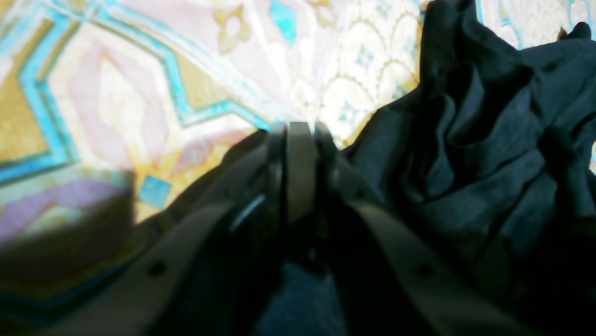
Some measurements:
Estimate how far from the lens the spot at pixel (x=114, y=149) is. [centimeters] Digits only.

12.2

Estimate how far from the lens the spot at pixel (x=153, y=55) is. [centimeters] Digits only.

12.9

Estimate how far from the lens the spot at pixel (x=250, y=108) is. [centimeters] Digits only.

15.3

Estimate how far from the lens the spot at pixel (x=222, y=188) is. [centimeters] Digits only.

9.0

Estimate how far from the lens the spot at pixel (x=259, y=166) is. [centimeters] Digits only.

9.7

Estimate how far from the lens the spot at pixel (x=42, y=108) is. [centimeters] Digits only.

11.0

